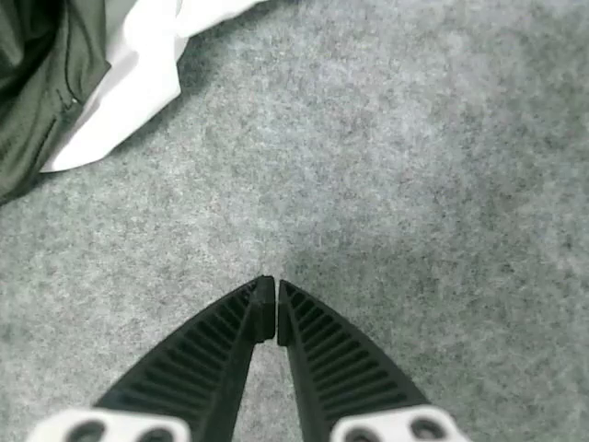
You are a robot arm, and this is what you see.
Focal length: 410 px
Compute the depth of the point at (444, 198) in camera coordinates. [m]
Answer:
0.136 m
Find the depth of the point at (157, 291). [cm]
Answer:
14.3 cm
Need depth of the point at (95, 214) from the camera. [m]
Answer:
0.148 m
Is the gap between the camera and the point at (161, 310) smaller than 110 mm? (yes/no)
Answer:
no
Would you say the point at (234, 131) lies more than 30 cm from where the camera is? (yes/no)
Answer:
no
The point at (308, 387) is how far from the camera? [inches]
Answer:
3.3 in
